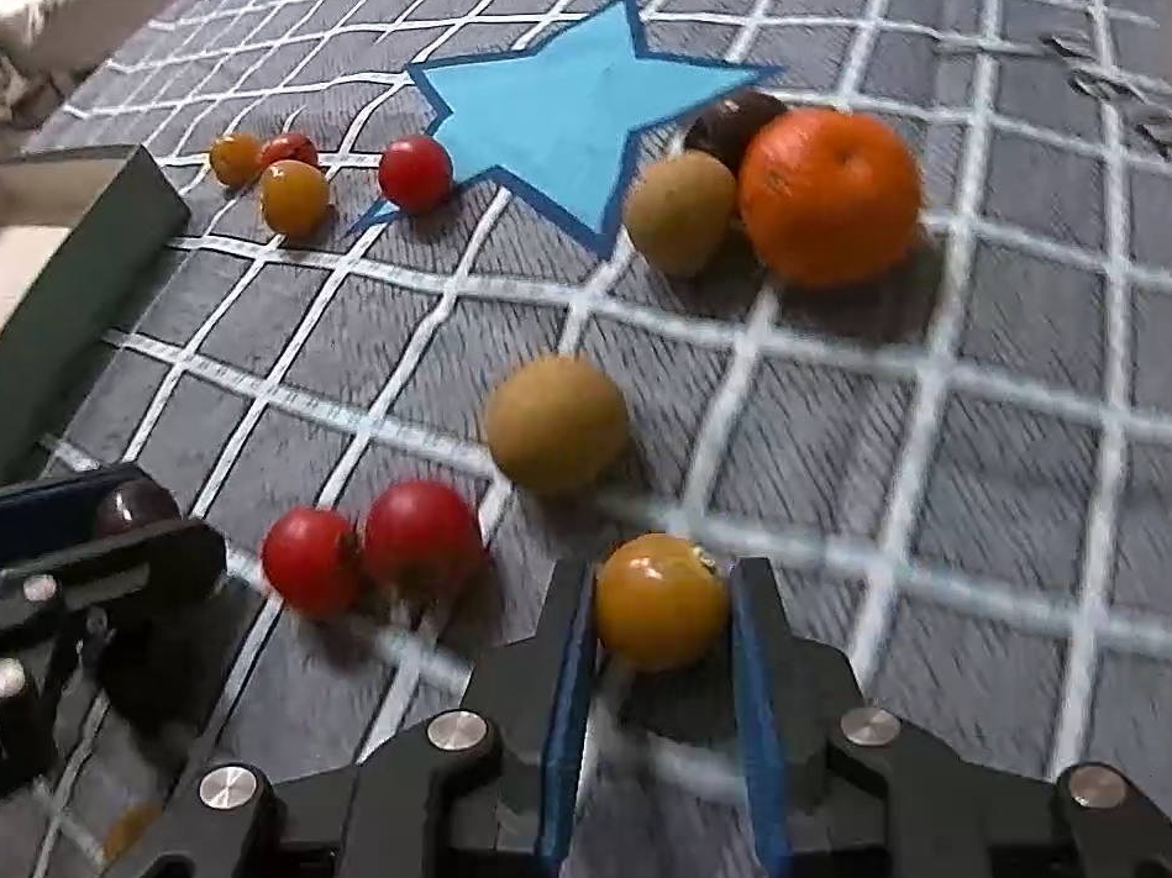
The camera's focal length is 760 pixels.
Which direction should the orange-yellow fruit at column 658, row 590 be pushed, toward the camera or away from the camera, so it ends up the same distance from the lens as the blue star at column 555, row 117?
Answer:
away from the camera
Moving straight from the camera at a steady speed, which of the dark fruit at column 726, row 129 or the orange-yellow fruit at column 658, row 590 would be reached sooner?
Answer:
the orange-yellow fruit
